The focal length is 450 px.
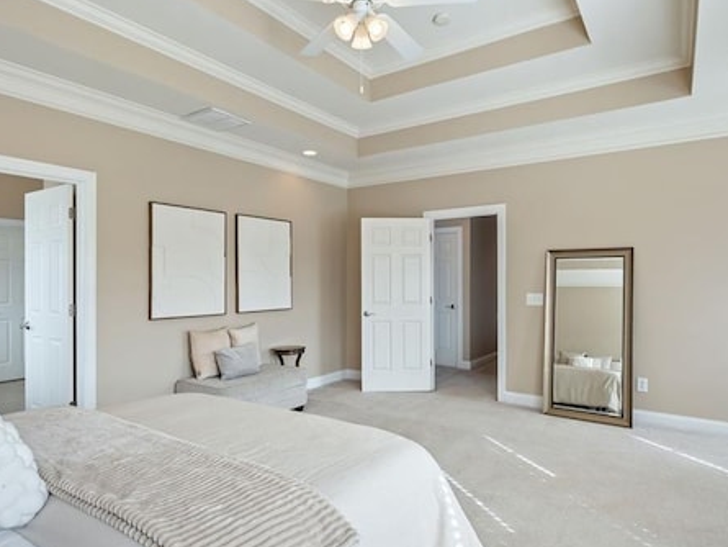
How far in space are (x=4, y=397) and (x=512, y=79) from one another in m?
6.09

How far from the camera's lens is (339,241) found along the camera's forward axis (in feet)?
19.2

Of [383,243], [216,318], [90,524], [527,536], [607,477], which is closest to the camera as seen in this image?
[90,524]

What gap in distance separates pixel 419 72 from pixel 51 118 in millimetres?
2810

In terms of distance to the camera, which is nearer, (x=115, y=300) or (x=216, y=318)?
(x=115, y=300)

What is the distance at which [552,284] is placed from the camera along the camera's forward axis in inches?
176

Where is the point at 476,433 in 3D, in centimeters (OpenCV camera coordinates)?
(94, 133, 376)

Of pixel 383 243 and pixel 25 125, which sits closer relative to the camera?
pixel 25 125

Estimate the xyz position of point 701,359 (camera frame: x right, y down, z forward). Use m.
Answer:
(2.88, 0.74, 3.81)

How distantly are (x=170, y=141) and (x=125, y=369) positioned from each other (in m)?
1.95

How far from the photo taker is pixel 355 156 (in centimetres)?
505

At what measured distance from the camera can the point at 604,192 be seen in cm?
424

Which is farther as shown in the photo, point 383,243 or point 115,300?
point 383,243

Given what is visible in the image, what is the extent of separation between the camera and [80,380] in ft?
11.2

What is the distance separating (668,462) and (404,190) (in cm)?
371

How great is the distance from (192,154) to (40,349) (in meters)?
2.07

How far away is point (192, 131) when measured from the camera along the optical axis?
4.10 metres

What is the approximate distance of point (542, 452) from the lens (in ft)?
10.9

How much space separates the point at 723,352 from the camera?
12.2 ft

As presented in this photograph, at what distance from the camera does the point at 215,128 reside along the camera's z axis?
161 inches

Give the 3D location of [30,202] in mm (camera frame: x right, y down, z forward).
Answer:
(-2840, -603, 3927)

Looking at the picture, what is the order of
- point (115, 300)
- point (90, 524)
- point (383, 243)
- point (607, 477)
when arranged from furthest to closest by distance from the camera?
1. point (383, 243)
2. point (115, 300)
3. point (607, 477)
4. point (90, 524)

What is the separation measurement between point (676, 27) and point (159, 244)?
412 cm
